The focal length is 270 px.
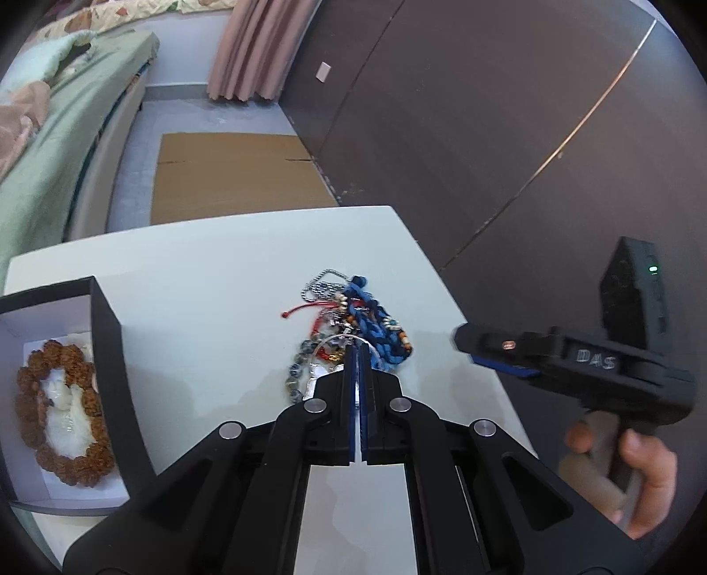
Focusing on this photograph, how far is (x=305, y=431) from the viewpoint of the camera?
0.217 ft

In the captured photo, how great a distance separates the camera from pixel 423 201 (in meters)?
0.722

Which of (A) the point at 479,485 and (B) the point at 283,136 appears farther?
(B) the point at 283,136

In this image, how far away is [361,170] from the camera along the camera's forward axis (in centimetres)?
90.5

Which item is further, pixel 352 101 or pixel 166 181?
pixel 352 101

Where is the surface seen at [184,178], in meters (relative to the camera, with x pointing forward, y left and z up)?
(0.783, 0.609, 0.377)

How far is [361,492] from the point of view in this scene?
146mm

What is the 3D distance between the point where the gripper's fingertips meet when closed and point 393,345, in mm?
75

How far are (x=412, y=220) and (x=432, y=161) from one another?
0.604ft

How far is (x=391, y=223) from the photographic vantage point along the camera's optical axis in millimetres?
318

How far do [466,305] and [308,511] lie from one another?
2.078ft

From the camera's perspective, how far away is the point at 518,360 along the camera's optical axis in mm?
127

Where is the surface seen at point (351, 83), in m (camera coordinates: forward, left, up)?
(0.852, 0.008, 0.779)

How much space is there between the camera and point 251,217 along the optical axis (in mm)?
235

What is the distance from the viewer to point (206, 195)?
0.788 meters

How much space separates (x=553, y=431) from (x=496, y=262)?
460 millimetres

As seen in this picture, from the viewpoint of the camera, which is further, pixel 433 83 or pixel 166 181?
pixel 166 181

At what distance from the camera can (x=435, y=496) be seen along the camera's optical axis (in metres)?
0.043

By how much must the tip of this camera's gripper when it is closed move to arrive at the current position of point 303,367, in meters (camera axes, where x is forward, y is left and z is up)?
(0.052, 0.035, -0.024)

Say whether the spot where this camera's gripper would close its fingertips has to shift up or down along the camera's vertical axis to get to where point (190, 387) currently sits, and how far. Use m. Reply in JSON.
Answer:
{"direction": "down", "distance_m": 0.031}

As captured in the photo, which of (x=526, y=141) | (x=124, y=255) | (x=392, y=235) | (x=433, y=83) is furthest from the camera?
(x=433, y=83)

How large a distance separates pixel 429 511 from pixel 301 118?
4.814 ft

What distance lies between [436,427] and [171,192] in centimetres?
98.1

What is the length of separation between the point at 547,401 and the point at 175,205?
1.188 m

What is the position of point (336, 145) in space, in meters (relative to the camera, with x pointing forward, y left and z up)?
(0.992, 0.068, 0.553)

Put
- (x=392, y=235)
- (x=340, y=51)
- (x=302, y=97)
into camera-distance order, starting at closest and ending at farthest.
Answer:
(x=392, y=235) → (x=340, y=51) → (x=302, y=97)

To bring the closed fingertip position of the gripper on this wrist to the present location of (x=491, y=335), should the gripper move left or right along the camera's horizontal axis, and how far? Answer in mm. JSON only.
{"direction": "right", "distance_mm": 80}
